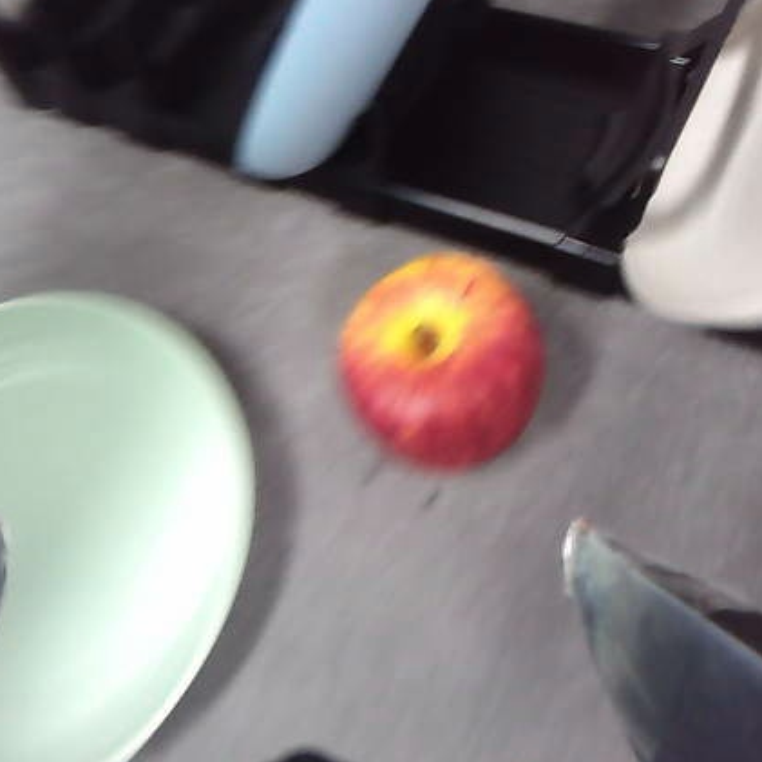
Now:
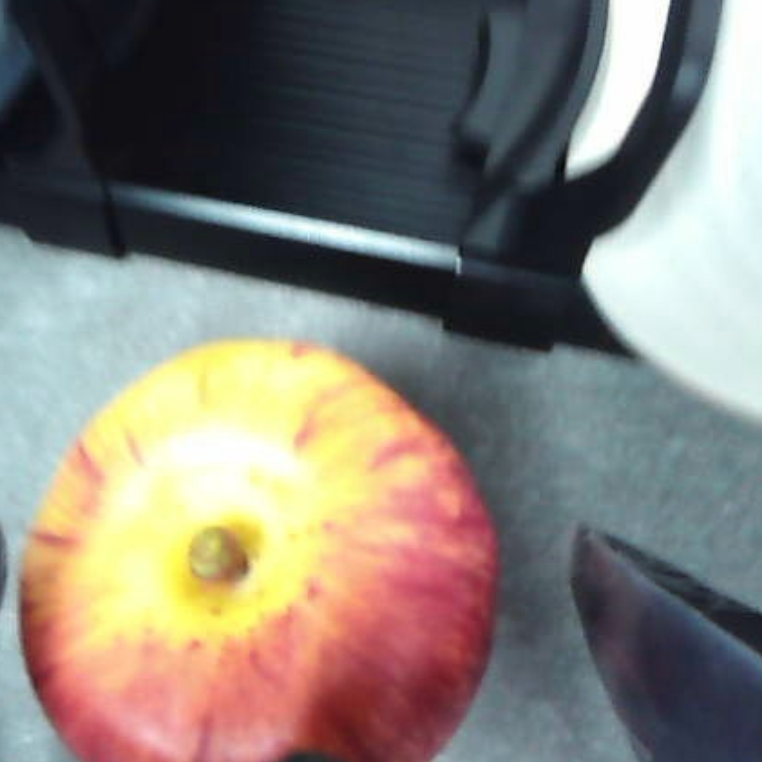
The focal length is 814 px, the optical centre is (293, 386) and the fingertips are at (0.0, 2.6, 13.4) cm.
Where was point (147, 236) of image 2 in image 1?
[402, 211]
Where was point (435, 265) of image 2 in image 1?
[546, 240]
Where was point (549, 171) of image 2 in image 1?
[618, 198]
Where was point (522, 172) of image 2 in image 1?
[604, 197]
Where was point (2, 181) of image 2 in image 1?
[334, 177]
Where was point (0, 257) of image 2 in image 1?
[320, 217]
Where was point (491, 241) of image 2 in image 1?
[578, 230]
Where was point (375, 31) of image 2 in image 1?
[546, 113]
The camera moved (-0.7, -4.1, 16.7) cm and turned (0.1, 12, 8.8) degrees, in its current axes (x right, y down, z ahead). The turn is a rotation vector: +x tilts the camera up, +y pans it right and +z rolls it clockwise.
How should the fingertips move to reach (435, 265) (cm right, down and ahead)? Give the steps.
Same point in image 1: (546, 240)
Lens distortion: small
With the camera's turn undone = (546, 240) rotated by (-0.1, -12, -8.8) degrees = (345, 224)
Parallax in x = 345 - 435 = -90 px
Pixels from centre = 345 - 293 = 52 px
Depth = (focal length * move right - pixels from centre * move ahead) / parallax = (814 * (-0.7) - 52 * 16.7) / (-90) = (-569.8 - 868.4) / (-90) = -1438.2 / (-90) = 16.0 cm
Right of the camera = (x - centre x) * depth / focal length = (435 - 293) * 16.0 / 814 = 2.8 cm
Down from the camera = (y - centre y) * depth / focal length = (265 - 386) * 16.0 / 814 = -2.4 cm
From the fingertips = (right, down, depth) - fingertips = (2.8, -2.4, 16.0) - (0.0, 2.6, 13.4) = (2.8, -5.0, 2.6) cm
Between the fingers? no
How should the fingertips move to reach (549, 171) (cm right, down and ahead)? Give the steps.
Same point in image 1: (618, 198)
Lens distortion: small
With the camera's turn undone = (618, 198) rotated by (-0.1, -12, -8.8) degrees = (404, 177)
Parallax in x = 404 - 549 = -145 px
Pixels from centre = 404 - 293 = 111 px
Depth = (focal length * move right - pixels from centre * move ahead) / parallax = (814 * (-0.7) - 111 * 16.7) / (-145) = (-569.8 - 1853.7) / (-145) = -2423.5 / (-145) = 16.7 cm
Right of the camera = (x - centre x) * depth / focal length = (549 - 293) * 16.7 / 814 = 5.3 cm
Down from the camera = (y - centre y) * depth / focal length = (171 - 386) * 16.7 / 814 = -4.4 cm
From the fingertips = (right, down, depth) - fingertips = (5.3, -4.4, 16.7) - (0.0, 2.6, 13.4) = (5.3, -7.0, 3.3) cm
Between the fingers? no
